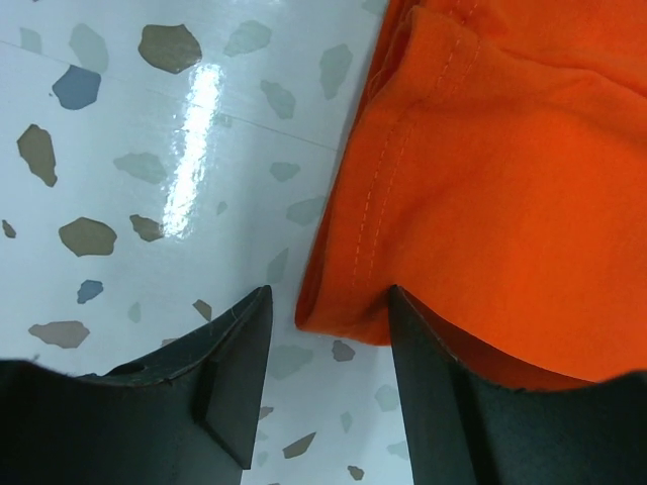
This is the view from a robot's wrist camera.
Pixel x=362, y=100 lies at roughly 13.3 centimeters from the camera.
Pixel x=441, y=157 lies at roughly 13.6 centimeters from the camera.
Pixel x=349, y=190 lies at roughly 13.5 centimeters from the camera.
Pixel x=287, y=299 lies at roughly 15.4 centimeters from the camera.
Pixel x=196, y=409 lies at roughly 6.9 centimeters from the camera.
